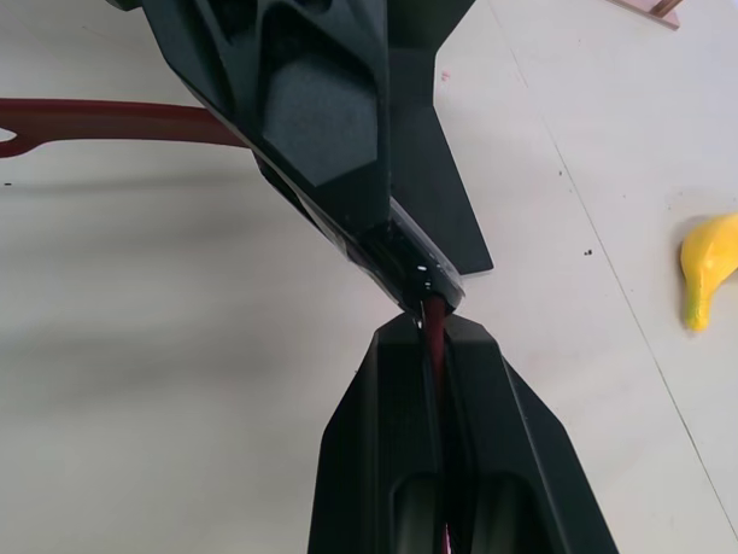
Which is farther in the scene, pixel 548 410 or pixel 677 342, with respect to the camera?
pixel 677 342

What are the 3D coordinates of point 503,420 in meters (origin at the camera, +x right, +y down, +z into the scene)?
(0.018, 0.019, 0.062)

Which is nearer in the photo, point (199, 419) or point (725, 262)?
point (199, 419)

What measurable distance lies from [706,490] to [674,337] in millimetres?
88

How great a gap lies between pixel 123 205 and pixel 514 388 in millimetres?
162

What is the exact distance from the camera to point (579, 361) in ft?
0.827

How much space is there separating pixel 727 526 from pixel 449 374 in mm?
292

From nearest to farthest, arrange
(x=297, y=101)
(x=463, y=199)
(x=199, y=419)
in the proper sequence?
(x=297, y=101) < (x=199, y=419) < (x=463, y=199)

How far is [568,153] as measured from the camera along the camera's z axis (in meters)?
0.302

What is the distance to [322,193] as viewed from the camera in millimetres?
62

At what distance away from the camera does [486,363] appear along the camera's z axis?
7.1 cm

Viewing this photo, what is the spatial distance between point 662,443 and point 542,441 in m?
0.253

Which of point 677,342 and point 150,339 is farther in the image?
point 677,342

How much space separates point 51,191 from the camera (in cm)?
16.8

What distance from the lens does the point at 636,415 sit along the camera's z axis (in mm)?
257

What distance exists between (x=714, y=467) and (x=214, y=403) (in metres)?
0.285

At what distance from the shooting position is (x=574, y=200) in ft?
0.953

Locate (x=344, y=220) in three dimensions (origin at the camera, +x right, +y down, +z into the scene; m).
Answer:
(-0.003, -0.008, 0.063)

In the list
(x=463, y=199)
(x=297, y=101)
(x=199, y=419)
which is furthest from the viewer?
(x=463, y=199)

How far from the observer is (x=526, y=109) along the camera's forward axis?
0.297 metres

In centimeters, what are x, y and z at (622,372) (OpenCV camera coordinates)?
(14.4, 5.4, 26.3)

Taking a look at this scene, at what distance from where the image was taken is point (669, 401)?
0.894 ft

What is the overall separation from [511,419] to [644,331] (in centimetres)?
26.5
